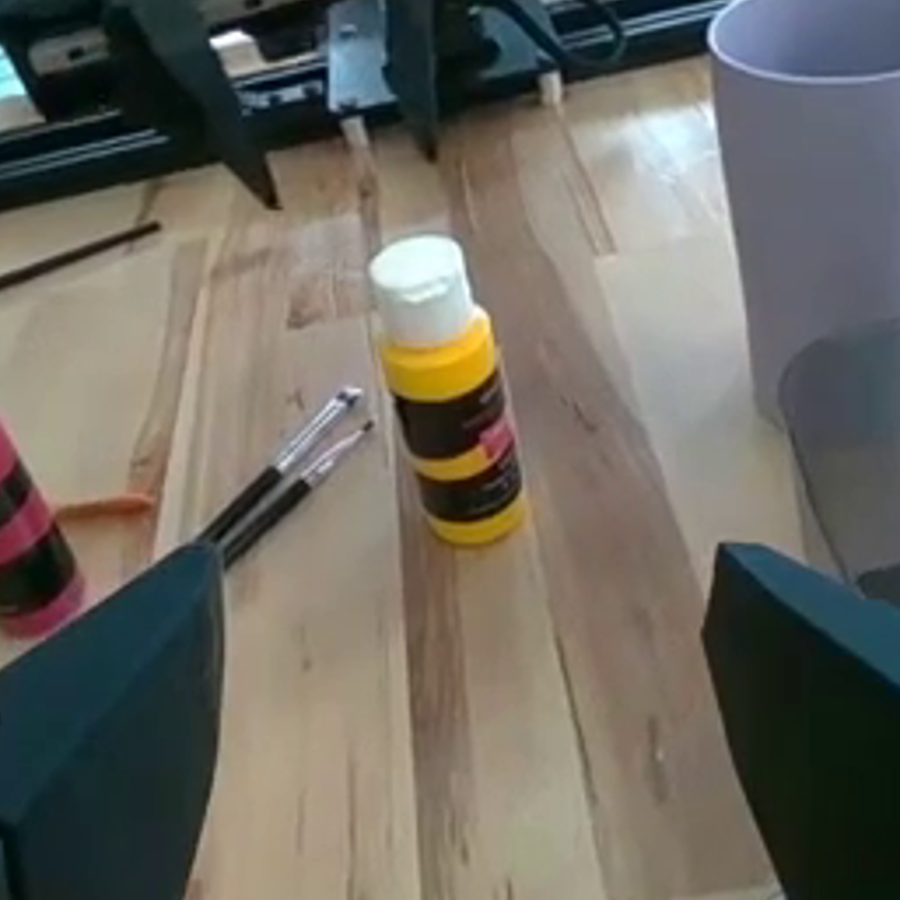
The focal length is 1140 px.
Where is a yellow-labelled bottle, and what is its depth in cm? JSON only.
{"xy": [442, 358], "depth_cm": 31.7}
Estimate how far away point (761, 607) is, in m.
0.091
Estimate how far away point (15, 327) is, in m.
0.533
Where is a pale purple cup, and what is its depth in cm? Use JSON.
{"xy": [856, 131], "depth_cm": 28.3}
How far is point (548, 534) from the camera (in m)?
0.357
